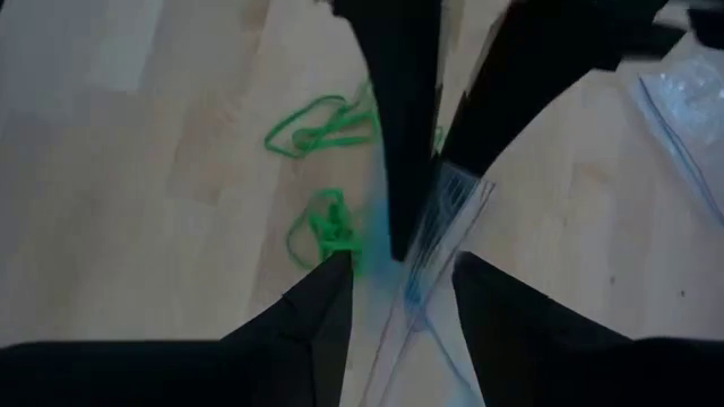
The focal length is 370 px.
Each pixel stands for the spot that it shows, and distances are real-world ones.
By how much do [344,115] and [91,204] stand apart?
8.43 inches

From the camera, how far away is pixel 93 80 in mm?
297

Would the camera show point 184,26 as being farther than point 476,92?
Yes

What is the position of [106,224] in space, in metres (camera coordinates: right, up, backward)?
(-0.203, -0.015, -0.286)

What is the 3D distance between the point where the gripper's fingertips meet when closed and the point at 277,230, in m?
0.209

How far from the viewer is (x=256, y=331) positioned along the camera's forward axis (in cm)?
6.2

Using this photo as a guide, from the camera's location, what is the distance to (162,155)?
0.297m

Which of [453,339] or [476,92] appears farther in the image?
[453,339]

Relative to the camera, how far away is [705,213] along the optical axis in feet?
1.148

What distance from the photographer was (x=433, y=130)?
3.74 inches

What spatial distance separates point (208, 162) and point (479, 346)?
0.274 m

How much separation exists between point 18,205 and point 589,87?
19.69 inches

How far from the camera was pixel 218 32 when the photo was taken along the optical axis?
31.4 cm

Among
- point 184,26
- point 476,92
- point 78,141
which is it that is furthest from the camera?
point 184,26

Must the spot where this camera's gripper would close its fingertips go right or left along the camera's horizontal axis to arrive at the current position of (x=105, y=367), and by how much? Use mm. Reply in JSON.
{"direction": "left", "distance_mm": 36}

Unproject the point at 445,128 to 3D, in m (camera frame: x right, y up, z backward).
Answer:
(0.071, 0.068, -0.328)

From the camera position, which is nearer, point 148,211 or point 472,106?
point 472,106

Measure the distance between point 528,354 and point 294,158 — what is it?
0.886 ft

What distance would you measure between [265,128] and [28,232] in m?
0.196

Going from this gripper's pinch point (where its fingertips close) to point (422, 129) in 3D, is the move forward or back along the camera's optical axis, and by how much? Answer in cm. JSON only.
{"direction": "back", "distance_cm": 1.8}

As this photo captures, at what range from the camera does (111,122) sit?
29.5cm

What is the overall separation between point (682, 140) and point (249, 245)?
0.419 metres

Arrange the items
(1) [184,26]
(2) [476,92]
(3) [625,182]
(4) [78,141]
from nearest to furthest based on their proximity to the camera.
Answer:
(2) [476,92]
(4) [78,141]
(1) [184,26]
(3) [625,182]

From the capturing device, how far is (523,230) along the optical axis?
1.072 ft

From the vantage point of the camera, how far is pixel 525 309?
0.068 metres

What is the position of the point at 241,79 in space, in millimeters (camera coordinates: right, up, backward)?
(-106, 107, -311)

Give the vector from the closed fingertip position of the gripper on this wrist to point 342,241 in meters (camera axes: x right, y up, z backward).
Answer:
(-0.030, -0.011, -0.193)
